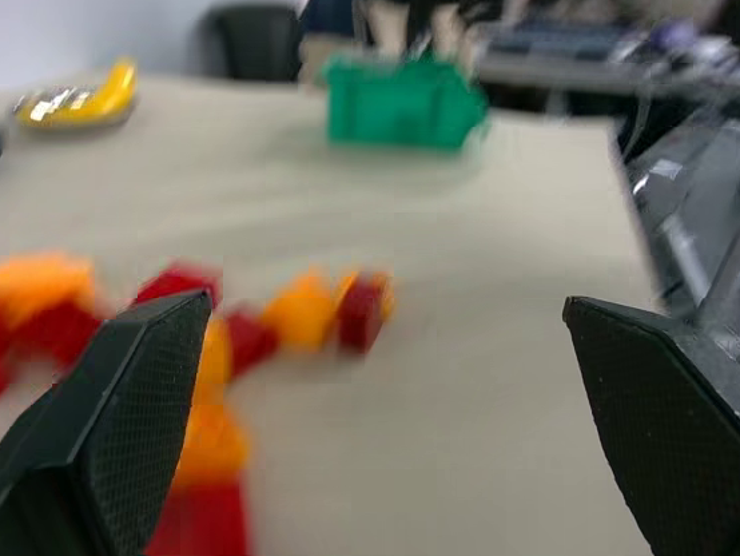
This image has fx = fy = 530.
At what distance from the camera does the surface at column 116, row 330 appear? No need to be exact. I'd say 7 cm.
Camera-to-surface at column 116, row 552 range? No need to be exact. I'd say 6 cm.
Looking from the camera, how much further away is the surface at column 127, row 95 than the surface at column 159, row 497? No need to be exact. I'd say 54 cm.
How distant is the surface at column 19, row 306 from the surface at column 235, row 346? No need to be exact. I'd say 11 cm.
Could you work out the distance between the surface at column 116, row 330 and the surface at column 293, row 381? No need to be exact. Roughly 18 cm in a straight line.
